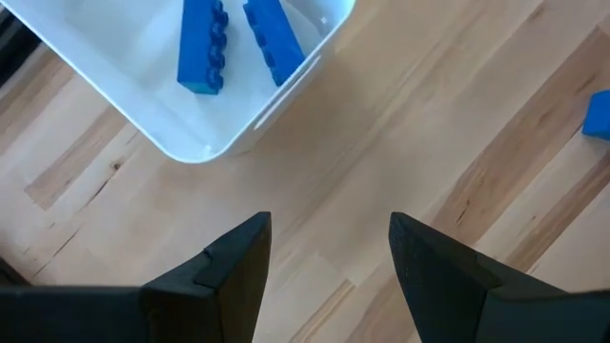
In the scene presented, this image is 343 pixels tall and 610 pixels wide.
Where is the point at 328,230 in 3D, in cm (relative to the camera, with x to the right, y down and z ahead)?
(1.6, 4.3, 24.0)

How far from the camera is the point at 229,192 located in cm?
24.2

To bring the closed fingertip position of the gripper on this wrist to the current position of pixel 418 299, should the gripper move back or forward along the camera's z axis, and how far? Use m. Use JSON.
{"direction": "back", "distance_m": 0.024}

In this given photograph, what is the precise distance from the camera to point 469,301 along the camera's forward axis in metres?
0.064

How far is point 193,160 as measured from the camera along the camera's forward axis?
16.0 centimetres

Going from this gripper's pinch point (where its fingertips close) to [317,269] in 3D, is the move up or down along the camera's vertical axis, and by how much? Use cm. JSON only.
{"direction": "down", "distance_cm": 5.5}

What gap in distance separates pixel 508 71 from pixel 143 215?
12.09 inches

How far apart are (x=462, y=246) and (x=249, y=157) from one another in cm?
18.6

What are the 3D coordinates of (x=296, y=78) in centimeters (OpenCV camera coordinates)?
(-0.6, -5.5, 17.6)

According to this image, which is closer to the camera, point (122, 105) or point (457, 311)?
point (457, 311)

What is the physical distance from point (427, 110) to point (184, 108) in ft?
0.618

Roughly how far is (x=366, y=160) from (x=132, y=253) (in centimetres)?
19.9

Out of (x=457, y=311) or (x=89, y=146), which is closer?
(x=457, y=311)

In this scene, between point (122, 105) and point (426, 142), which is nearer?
point (122, 105)

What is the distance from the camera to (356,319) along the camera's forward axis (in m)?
0.240

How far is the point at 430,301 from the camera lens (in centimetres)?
7.9

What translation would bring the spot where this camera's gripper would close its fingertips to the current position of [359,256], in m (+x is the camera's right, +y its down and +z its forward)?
(0.031, 0.045, 0.130)

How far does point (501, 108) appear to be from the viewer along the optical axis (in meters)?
0.238

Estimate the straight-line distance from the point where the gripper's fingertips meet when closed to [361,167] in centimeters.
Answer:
13.7

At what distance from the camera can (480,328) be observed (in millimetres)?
60

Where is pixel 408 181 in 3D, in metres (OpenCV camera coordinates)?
(0.078, 0.005, 0.239)

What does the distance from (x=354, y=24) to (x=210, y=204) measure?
0.180m

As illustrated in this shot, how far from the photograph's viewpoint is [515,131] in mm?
238

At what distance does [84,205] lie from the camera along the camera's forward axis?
0.797 feet

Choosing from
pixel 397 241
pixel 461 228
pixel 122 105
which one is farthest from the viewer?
pixel 461 228

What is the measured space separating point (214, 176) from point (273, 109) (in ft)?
0.284

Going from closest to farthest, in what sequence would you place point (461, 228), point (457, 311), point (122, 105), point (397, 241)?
point (457, 311), point (397, 241), point (122, 105), point (461, 228)
